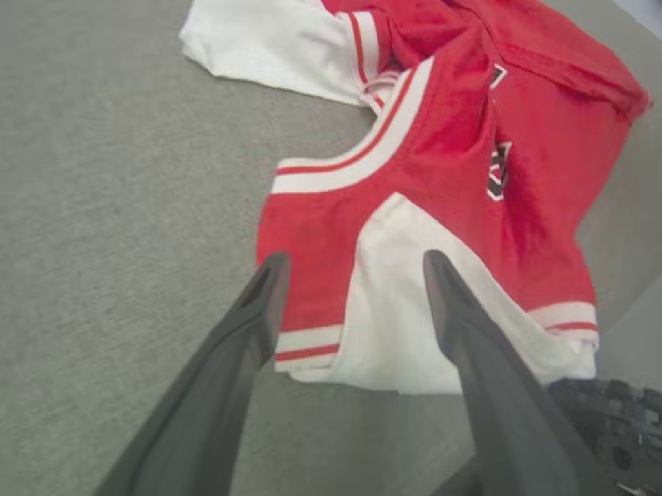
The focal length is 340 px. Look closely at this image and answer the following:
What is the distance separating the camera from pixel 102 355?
5.86 inches

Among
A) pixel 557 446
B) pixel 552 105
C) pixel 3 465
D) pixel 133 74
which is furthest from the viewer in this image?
pixel 552 105

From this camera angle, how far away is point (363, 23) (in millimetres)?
180

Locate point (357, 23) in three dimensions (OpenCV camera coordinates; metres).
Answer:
(0.014, -0.124, 0.180)

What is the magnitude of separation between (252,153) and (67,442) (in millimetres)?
151

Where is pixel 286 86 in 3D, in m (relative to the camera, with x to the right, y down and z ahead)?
(-0.028, -0.101, 0.211)

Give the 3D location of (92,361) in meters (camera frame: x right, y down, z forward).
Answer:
(-0.097, 0.046, 0.148)

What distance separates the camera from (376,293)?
0.512ft

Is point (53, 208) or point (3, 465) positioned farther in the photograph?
point (53, 208)

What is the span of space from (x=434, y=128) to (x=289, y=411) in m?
0.152

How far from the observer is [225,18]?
0.210m

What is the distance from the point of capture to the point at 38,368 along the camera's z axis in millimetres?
144

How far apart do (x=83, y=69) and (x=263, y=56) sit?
104 millimetres

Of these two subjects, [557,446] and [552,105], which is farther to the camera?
[552,105]

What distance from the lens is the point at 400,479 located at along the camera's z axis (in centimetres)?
15.4

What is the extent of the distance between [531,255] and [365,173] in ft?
0.327

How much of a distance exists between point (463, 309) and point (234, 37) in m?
0.215

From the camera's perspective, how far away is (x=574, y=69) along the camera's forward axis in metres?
0.231

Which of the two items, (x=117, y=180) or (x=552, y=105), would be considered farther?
(x=552, y=105)

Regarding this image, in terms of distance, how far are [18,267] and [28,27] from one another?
6.71 inches

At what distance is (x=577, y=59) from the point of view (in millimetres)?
232

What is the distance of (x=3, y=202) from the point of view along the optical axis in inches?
6.47

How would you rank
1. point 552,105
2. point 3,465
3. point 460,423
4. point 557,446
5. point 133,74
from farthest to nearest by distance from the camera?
point 552,105 > point 133,74 > point 460,423 > point 3,465 > point 557,446
